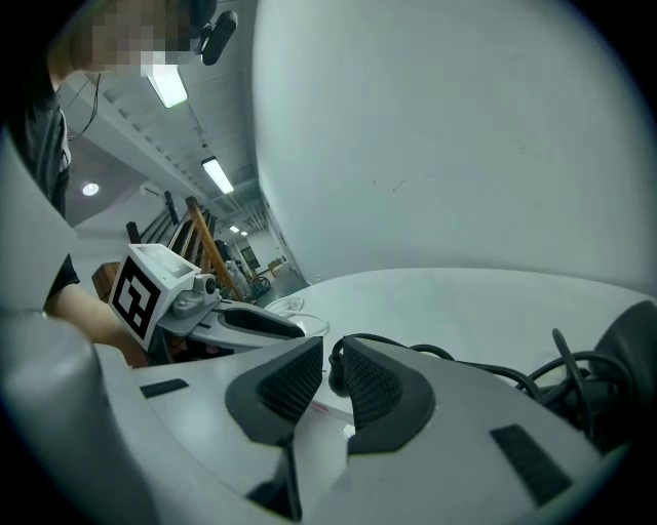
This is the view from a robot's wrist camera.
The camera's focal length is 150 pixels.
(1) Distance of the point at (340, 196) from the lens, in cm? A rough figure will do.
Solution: It's about 54 cm away.
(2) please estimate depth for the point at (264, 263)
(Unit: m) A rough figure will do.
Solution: 4.05 m, roughly.
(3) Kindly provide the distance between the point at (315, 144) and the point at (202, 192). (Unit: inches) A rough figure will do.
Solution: Estimated: 127 in.
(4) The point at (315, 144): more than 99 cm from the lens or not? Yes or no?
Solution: No
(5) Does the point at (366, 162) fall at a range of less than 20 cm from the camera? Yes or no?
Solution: No
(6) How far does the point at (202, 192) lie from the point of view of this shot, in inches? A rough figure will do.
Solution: Maybe 94 in.
